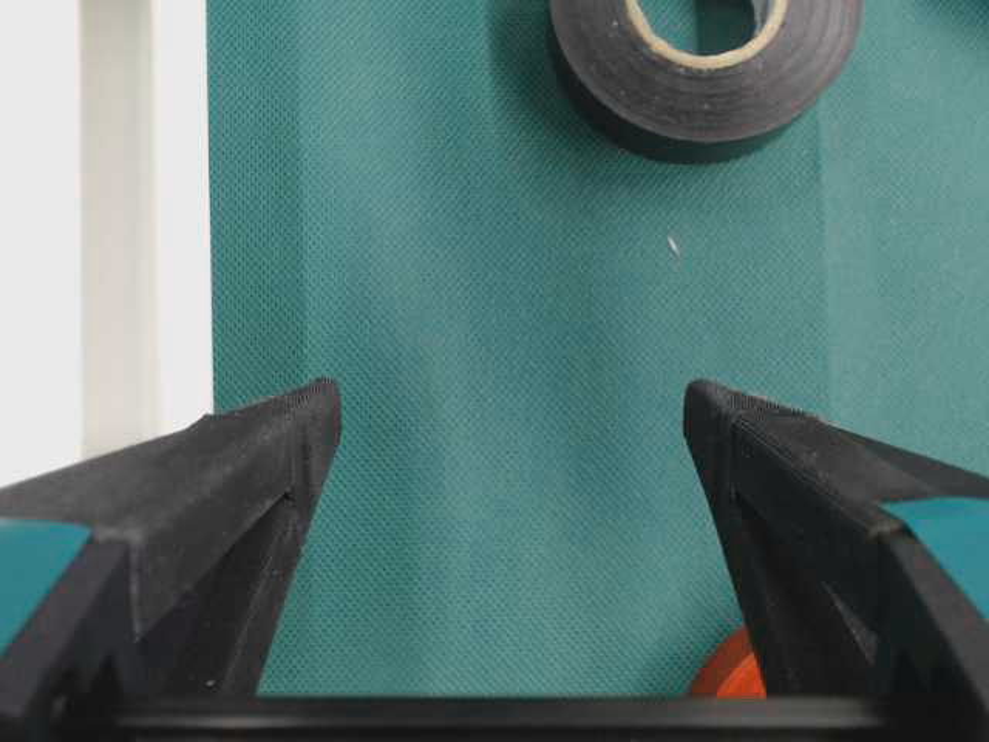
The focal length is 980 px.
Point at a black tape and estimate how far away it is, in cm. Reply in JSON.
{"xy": [674, 107], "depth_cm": 21.9}
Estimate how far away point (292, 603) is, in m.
0.225
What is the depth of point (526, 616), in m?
0.225
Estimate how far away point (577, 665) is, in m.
0.224
